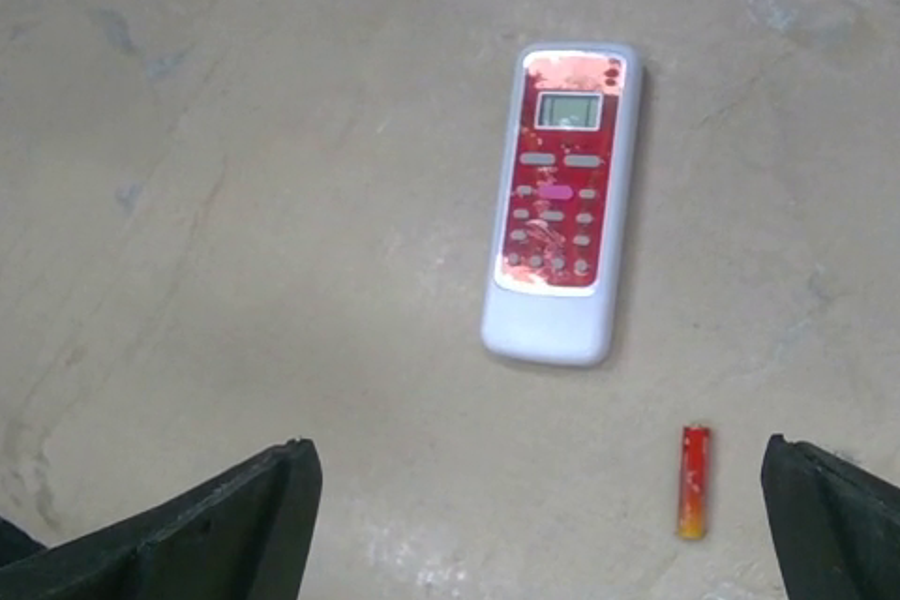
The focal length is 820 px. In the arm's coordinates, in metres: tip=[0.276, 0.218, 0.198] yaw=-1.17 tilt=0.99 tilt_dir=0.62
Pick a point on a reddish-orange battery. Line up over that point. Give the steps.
Reddish-orange battery: at (692, 439)
Where the gripper would land: (686, 428)
Gap right in the image ~ 0.003 m
Gap up in the image ~ -0.004 m
Image right, in the arm's axes = (cos(yaw), sin(yaw)) = (cos(-1.17), sin(-1.17)) = (0.390, -0.921)
Image up, in the arm's axes = (-sin(yaw), cos(yaw)) = (0.921, 0.390)
Move = gap right * image right + gap up * image up = 0.003 * (0.390, -0.921) + (-0.004) * (0.921, 0.390) = (-0.003, -0.004) m
Target = tip + move = (0.276, 0.218) + (-0.003, -0.004) = (0.273, 0.214) m
Distance to move = sqrt((-0.003)**2 + (-0.004)**2) = 0.005 m
Lined up before moving (within 0.02 m)? 0.005 < 0.02, so yes
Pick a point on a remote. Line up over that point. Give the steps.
Remote: at (578, 79)
Where the gripper would land: (686, 428)
Gap right in the image ~ -0.039 m
Gap up in the image ~ 0.141 m
Image right, in the arm's axes = (cos(yaw), sin(yaw)) = (cos(-1.17), sin(-1.17)) = (0.390, -0.921)
Image up, in the arm's axes = (-sin(yaw), cos(yaw)) = (0.921, 0.390)
Move = gap right * image right + gap up * image up = -0.039 * (0.390, -0.921) + 0.141 * (0.921, 0.390) = (0.115, 0.091) m
Target = tip + move = (0.276, 0.218) + (0.115, 0.091) = (0.391, 0.309) m
Distance to move = sqrt(0.115**2 + 0.091**2) = 0.147 m
Lined up before moving (within 0.02 m)? 0.147 >= 0.02, so no
